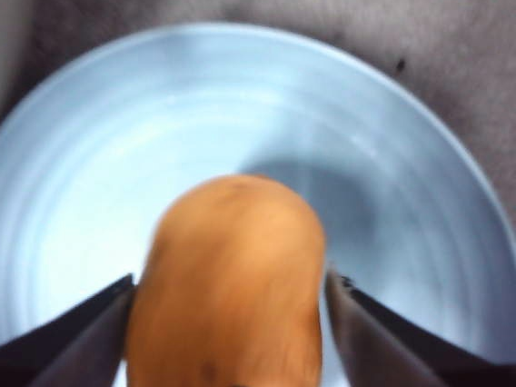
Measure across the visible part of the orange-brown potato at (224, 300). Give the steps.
Real span ≈ 4.9 cm
Opposite edges: (135, 298), (318, 303)
Span in the image = √((318 − 135)² + (303 − 298)²) = 183 px
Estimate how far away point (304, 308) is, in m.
0.103
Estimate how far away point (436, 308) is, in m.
0.142
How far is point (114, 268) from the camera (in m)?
0.168
